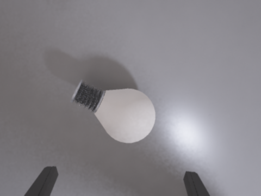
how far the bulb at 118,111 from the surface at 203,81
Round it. 12 cm.
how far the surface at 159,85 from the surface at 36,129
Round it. 16 cm.
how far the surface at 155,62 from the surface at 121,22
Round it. 6 cm.
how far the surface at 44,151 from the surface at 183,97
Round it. 19 cm.
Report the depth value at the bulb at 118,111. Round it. 15 cm.
